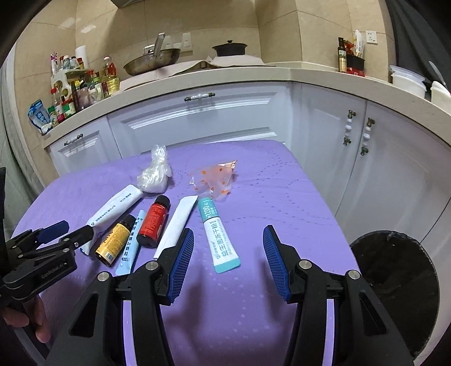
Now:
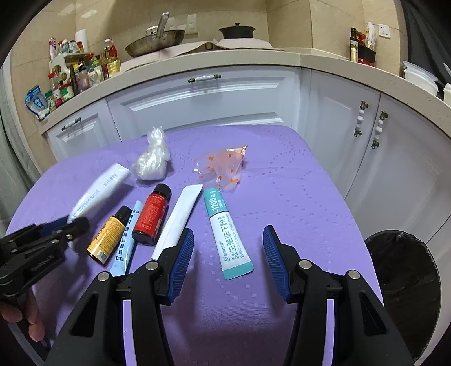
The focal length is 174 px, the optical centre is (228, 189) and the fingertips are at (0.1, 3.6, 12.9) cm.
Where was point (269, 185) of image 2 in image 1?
[256, 194]
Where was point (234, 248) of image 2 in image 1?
[224, 247]
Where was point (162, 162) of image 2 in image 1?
[164, 178]
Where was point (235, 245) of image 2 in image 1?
[224, 244]
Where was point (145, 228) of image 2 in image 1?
[147, 232]
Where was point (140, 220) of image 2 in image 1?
[144, 225]
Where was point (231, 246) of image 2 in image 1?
[221, 245]
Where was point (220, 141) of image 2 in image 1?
[213, 157]
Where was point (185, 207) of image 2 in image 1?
[182, 214]
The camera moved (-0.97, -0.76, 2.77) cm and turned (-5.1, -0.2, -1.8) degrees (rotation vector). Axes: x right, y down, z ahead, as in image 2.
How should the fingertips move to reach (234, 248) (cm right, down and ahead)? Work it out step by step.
Same point in image 1: (224, 247)
Lens distortion: small
Without the rotation = (224, 247) rotated by (5.1, 0.2, 1.8) degrees = (223, 230)
Parallax in y = 230 - 248 = -18 px
Pixels from centre = 230 - 189 = 41 px
Depth = (focal length * move down - pixels from centre * move ahead) / parallax = (174 * (-0.76) - 41 * 2.77) / (-18) = (-132.24 - 113.57) / (-18) = -245.81 / (-18) = 13.7 cm
Right of the camera ≈ 0.5 cm
Down from the camera ≈ 4.9 cm
Offset = (right, down, depth) - fingertips = (0.5, 4.9, 13.7) - (0.1, 3.6, 12.9) = (0.4, 1.3, 0.8) cm
Between the fingers? maybe
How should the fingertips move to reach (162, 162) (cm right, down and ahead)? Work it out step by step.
Same point in image 1: (164, 178)
Lens distortion: small
Without the rotation = (164, 178) rotated by (5.1, 0.2, 1.8) degrees = (165, 160)
Parallax in x = 165 - 162 = 3 px, too small to triangulate
Depth by eye ≈ 21.1 cm
Right of the camera ≈ -8.5 cm
Down from the camera ≈ -3.5 cm
Offset = (right, down, depth) - fingertips = (-8.5, -3.5, 21.1) - (0.1, 3.6, 12.9) = (-8.6, -7.1, 8.2) cm
Between the fingers? no
